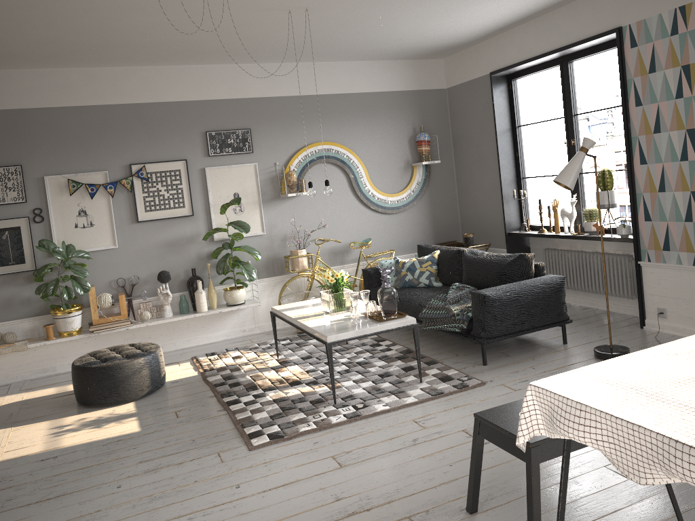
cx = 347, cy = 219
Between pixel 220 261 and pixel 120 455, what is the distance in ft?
9.04

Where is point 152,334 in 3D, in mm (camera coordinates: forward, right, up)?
(6312, -2051, -1206)

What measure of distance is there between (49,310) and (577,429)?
5283 mm

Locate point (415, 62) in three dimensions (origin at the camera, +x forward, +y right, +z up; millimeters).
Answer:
(7504, 844, 1959)

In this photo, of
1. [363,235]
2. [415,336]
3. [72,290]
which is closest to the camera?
[415,336]

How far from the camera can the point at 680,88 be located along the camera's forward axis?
4708mm

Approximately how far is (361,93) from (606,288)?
3782 mm

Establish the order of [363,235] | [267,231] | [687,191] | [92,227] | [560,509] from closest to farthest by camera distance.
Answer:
1. [560,509]
2. [687,191]
3. [92,227]
4. [267,231]
5. [363,235]

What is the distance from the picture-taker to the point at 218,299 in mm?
6577

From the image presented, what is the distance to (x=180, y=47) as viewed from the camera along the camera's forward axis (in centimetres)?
567

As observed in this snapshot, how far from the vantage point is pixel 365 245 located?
6.96 m

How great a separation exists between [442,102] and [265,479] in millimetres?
5537

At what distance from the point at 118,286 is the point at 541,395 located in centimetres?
512

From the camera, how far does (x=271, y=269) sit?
6.81 meters

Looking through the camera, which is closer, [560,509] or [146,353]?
[560,509]

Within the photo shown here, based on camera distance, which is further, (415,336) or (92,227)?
(92,227)

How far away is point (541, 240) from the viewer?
22.3 ft

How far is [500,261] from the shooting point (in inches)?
209

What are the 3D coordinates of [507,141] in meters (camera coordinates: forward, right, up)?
(6.87, 1.83, 0.89)

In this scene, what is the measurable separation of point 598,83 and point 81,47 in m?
45.1

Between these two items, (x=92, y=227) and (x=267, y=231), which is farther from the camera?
(x=267, y=231)

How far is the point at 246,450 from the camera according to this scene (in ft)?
12.0

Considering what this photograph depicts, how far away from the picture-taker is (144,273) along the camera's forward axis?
20.6 feet
